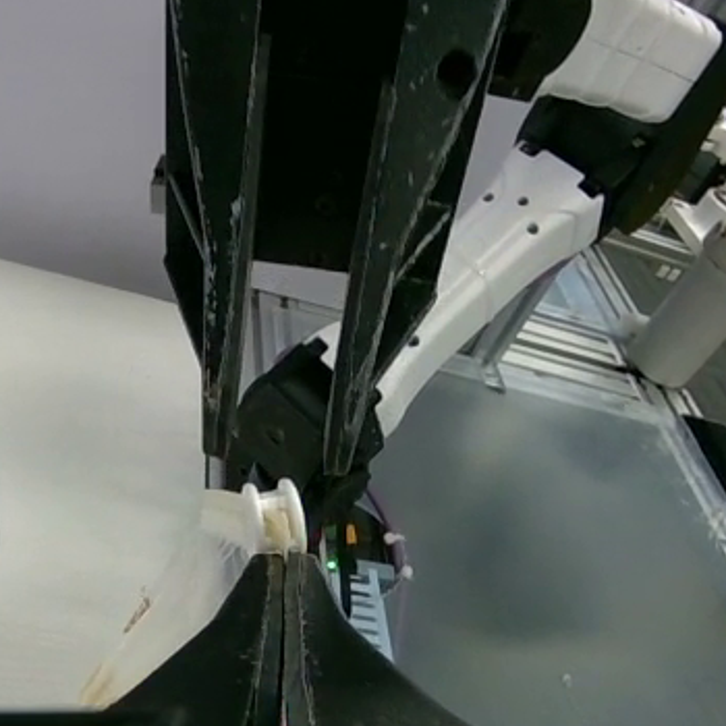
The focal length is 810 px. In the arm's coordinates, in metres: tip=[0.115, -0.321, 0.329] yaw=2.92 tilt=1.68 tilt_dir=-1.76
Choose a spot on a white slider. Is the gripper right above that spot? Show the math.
White slider: pixel (272, 517)
Where the gripper would land: below the image
Offset right in the image ≈ -0.004 m
Offset up in the image ≈ 0.009 m
Image right, in the arm's axes = (cos(yaw), sin(yaw)) = (cos(2.92), sin(2.92)) = (-0.976, 0.220)
Image up, in the arm's axes = (-sin(yaw), cos(yaw)) = (-0.220, -0.976)
Move = offset right × image right + offset up × image up = -0.004 × (-0.976, 0.220) + 0.009 × (-0.220, -0.976) = (0.002, -0.010) m
Target = tip + move = (0.115, -0.321) + (0.002, -0.010) = (0.117, -0.331) m
Distance to move = √(0.002² + (-0.010)²) = 0.010 m
Lined up (within 0.02 m)? 0.010 < 0.02, so yes
